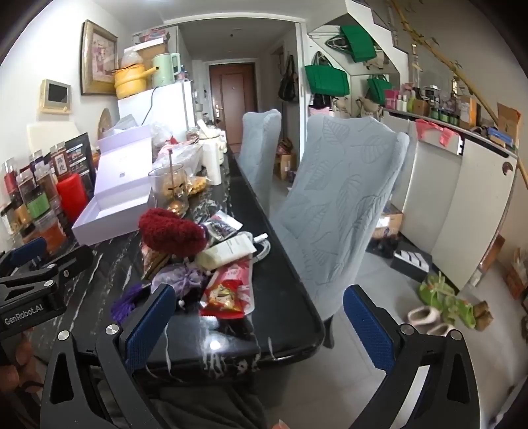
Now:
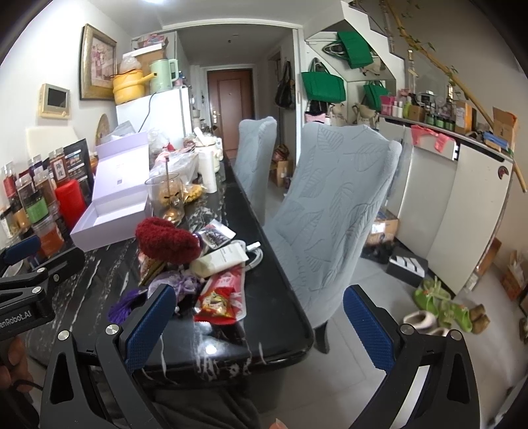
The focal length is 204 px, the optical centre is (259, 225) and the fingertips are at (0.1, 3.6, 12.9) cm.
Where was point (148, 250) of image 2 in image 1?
[152, 242]
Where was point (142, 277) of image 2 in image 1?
[145, 271]
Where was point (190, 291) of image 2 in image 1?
[196, 285]
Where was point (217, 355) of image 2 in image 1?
[224, 351]
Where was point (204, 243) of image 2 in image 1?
[210, 235]
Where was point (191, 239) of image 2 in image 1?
[197, 230]
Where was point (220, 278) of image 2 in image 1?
[227, 270]
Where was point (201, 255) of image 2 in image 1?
[207, 246]
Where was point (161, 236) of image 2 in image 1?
[166, 227]
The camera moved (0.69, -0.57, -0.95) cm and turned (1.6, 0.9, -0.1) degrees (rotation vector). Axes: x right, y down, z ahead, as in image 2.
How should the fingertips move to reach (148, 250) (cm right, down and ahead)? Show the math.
Same point in image 1: (152, 242)
Lens distortion: too large to triangulate
Depth by eye ≈ 24.9 cm
Right of the camera ≈ -15.3 cm
Down from the camera ≈ 3.5 cm
From the fingertips = (right, down, depth) - fingertips = (-15.3, 3.5, 24.9) - (0.1, 3.6, 12.9) = (-15.4, -0.1, 12.0) cm
Would closing now pinch that exact spot? no
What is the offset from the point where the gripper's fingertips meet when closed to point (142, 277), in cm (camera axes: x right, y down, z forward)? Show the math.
Same point in image 1: (145, 271)
Lens distortion: too large to triangulate
Depth by eye ≈ 26.8 cm
Right of the camera ≈ -18.1 cm
Down from the camera ≈ 8.0 cm
From the fingertips = (right, down, depth) - fingertips = (-18.1, 8.0, 26.8) - (0.1, 3.6, 12.9) = (-18.2, 4.4, 13.9) cm
Would closing now pinch that exact spot? no
